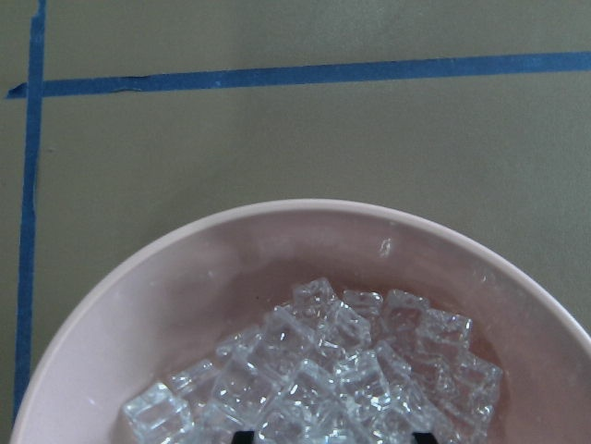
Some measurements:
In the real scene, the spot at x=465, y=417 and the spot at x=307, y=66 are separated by 7.5 inches, point to point.
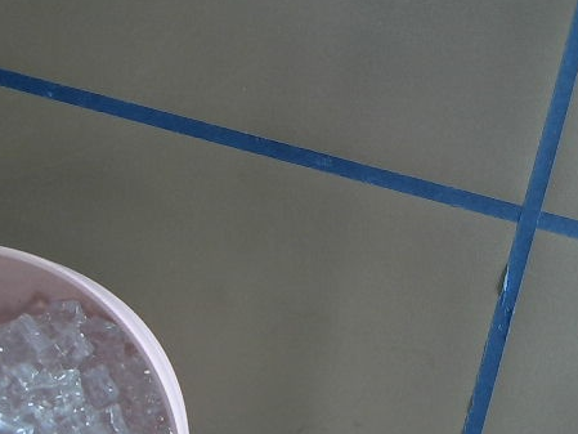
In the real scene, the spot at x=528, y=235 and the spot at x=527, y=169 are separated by 1.5 inches, point to point.
